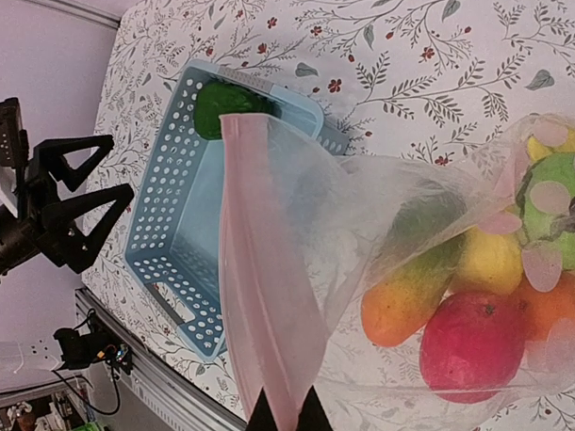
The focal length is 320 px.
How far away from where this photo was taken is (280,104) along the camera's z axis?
36.0 cm

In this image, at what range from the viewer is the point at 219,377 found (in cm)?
43.5

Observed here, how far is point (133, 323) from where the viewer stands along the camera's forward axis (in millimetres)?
563

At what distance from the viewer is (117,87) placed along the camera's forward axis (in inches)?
23.51

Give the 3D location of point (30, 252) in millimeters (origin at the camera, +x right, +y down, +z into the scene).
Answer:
(-240, 36, 233)

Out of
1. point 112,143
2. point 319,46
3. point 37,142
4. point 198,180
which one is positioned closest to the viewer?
point 112,143

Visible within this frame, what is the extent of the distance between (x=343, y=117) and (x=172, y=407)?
0.573 m

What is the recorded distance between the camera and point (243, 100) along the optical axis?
0.325 metres

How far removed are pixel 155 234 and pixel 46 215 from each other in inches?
9.86

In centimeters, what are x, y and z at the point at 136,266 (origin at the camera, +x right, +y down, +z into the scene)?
(-21.0, 7.2, 41.0)

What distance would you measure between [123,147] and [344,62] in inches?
18.07

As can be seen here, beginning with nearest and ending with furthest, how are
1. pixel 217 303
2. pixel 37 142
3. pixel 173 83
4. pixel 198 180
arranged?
pixel 217 303 → pixel 198 180 → pixel 173 83 → pixel 37 142

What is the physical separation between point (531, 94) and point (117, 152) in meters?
0.676

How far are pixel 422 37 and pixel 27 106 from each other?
790 mm

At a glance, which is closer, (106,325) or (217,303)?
(217,303)

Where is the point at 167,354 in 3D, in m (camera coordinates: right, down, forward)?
(-0.210, 0.245, 0.504)

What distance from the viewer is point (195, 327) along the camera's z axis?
36.1 centimetres

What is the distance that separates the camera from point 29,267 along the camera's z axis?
24.59 inches

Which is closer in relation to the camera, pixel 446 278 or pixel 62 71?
pixel 446 278

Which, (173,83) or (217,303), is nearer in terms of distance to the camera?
(217,303)

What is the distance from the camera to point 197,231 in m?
0.446

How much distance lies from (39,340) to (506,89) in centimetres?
79.6

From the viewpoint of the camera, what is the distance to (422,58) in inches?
10.89
